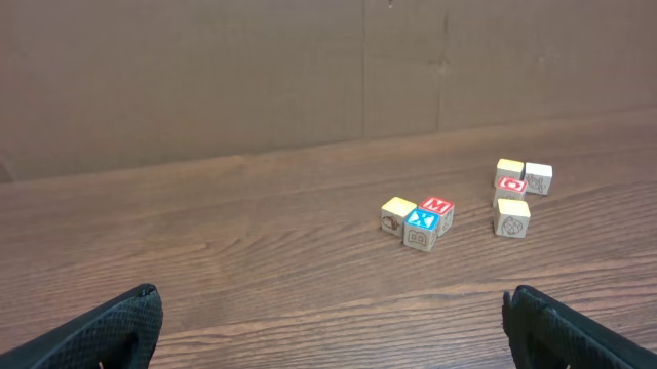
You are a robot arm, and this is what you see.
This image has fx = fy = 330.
How far into the scene is point (48, 34), counting from the camera?
A: 33.1 cm
B: 50.2 cm
Answer:
B
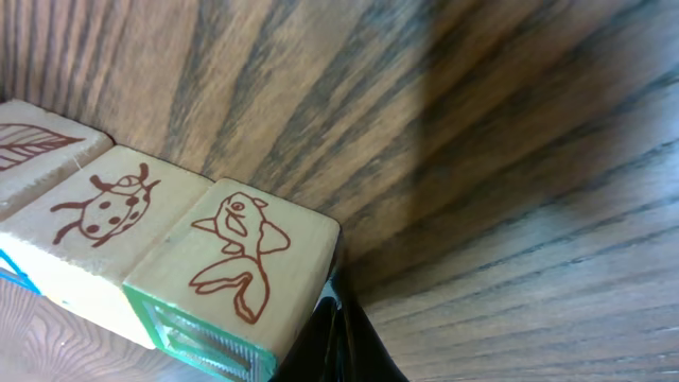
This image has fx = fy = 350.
How far into the scene is point (617, 100), counting from the camera?
A: 4.3 cm
B: 32.2 cm
C: 8.4 cm
D: 16.5 cm
Answer:
A
